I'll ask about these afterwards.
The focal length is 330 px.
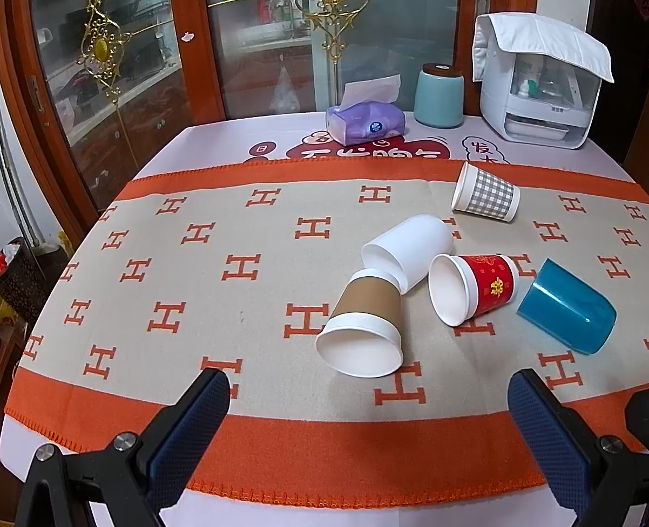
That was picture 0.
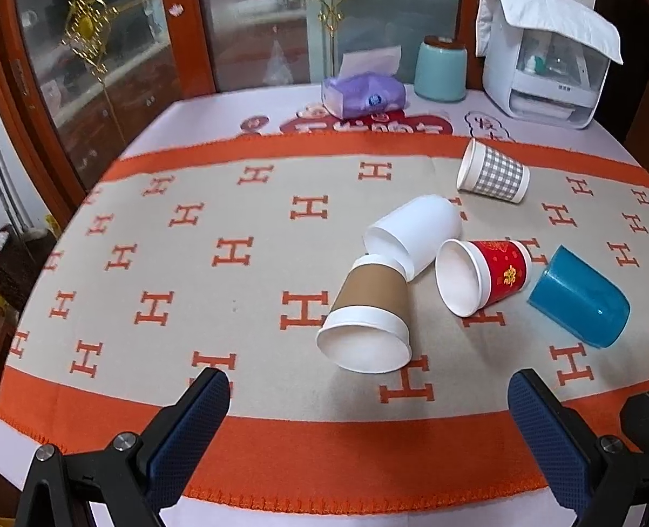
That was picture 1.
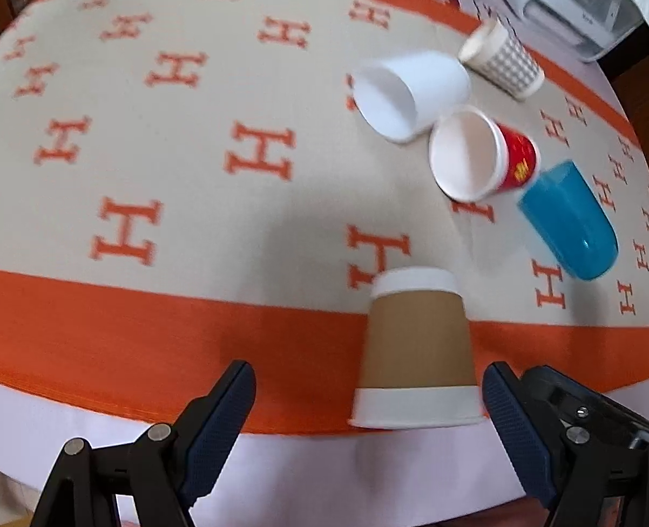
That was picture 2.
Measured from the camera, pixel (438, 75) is 21.5 cm away.
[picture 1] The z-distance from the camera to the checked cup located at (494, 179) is 36.4 cm.
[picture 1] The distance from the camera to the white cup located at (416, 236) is 29.6 cm.
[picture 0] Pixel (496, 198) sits 39.0 cm from the camera.
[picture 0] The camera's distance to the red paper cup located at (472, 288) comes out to 27.5 cm.
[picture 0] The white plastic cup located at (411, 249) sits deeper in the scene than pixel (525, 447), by 11.0 cm.
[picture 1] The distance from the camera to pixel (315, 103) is 62.4 cm.
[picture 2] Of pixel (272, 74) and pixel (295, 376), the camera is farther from pixel (272, 74).
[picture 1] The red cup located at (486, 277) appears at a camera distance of 25.1 cm.
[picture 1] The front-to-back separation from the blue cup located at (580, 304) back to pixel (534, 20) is 13.6 cm.
